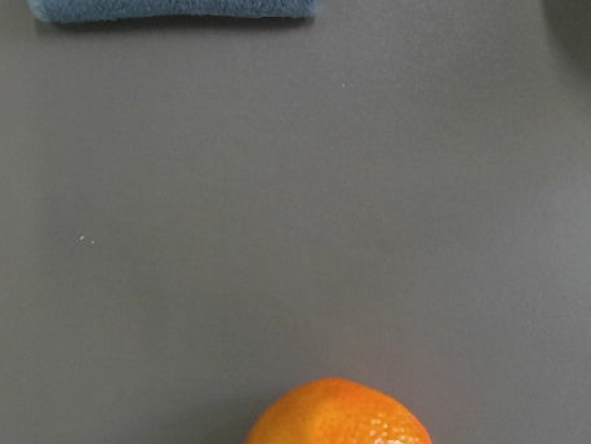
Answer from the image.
The camera's distance to the surface at x=377, y=94 comes out to 25 cm.
The surface at x=416, y=342 sits 24 cm from the camera.
The surface at x=447, y=209 lies at roughly 25 cm from the camera.
From the lens, the surface at x=204, y=167 is about 25 cm away.
